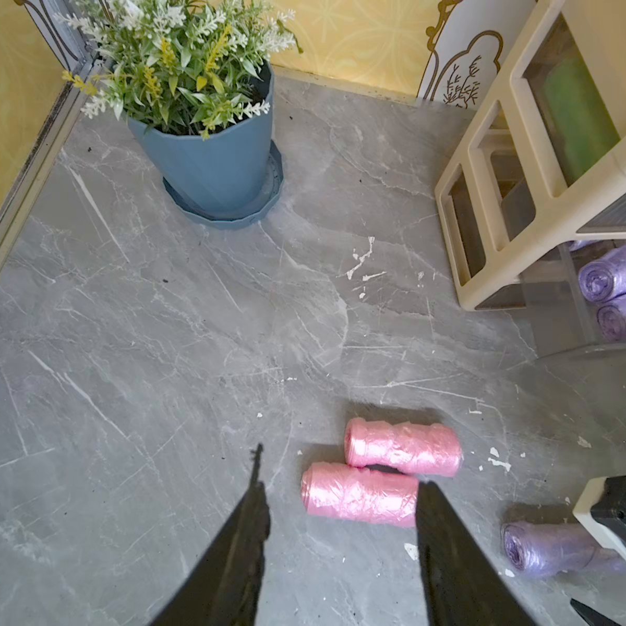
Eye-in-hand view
Operator: The potted plant — how much sideways and how much up or down to line up?
Robot: The end effector points straight at the potted plant after shifting 0.110 metres left and 0.108 metres up.
Operator: For alignment with the pink roll near column 413, row 448, what lateral step should the arm take?
Robot: The arm's lateral step to align the jaws with the pink roll near column 413, row 448 is 0.066 metres right.
Operator: What's the z-distance of the pink roll near column 413, row 448 from the camera?
Robot: Judging by eye, the pink roll near column 413, row 448 is 0.308 metres from the camera.
Operator: Given the gripper's current pointing direction, how far ahead of the fingertips is the potted plant?
Robot: The fingertips would draw level with the potted plant after a forward move of 0.234 metres.
